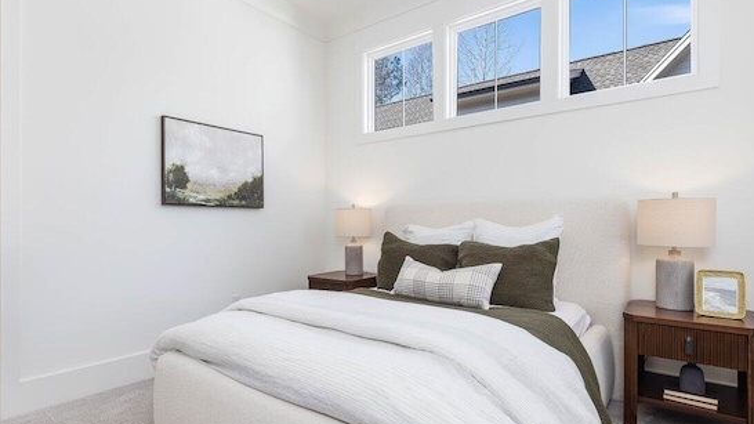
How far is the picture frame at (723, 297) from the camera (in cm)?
216.0
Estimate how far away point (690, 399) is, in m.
2.117
